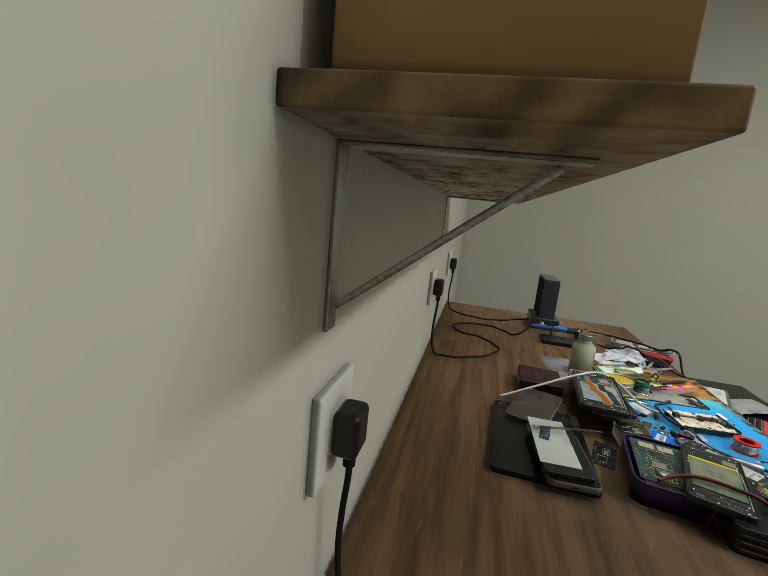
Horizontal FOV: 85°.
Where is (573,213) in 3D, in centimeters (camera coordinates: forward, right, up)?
(242.7, 109.1, 42.9)

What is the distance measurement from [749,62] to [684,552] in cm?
263.4

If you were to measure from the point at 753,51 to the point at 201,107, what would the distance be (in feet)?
9.721

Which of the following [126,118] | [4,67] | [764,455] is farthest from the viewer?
[764,455]

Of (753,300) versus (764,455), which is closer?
(764,455)

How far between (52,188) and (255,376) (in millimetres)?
140

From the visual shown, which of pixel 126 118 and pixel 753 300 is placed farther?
pixel 753 300

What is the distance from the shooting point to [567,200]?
2.423m

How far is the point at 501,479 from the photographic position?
1.990 ft

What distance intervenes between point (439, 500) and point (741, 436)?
0.622 meters

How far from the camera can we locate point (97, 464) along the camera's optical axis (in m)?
0.132

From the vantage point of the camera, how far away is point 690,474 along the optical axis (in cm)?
58.1

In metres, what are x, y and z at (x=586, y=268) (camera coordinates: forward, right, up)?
(2.460, 1.181, 0.114)

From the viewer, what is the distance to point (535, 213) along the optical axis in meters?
2.473

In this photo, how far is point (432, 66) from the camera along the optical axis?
20.9 cm

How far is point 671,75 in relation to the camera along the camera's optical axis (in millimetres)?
191

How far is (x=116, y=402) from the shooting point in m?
0.136

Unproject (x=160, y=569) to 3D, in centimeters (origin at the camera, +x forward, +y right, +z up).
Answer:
(17.0, -9.0, -11.3)

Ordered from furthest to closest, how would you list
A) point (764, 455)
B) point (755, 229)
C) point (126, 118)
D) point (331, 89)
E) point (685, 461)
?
point (755, 229), point (764, 455), point (685, 461), point (331, 89), point (126, 118)

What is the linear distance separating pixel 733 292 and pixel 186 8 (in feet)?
9.644

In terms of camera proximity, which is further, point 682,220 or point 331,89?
point 682,220

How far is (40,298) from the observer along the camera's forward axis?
10.7 cm

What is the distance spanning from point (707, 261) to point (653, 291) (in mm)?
305
